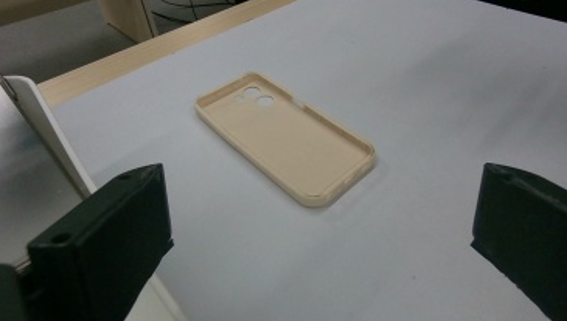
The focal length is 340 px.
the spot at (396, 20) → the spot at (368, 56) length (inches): 4.3
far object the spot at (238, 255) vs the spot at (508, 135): spot at (508, 135)
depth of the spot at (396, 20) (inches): 17.8
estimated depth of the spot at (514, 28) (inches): 16.7
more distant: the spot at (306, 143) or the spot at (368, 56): spot at (368, 56)
